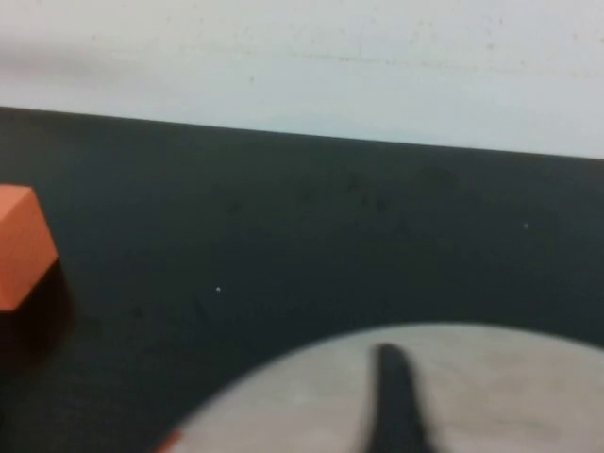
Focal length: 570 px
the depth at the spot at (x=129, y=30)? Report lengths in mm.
352 mm
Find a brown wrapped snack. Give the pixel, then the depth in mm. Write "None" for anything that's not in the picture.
None
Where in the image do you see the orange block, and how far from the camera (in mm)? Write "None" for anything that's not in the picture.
(x=20, y=244), 231 mm
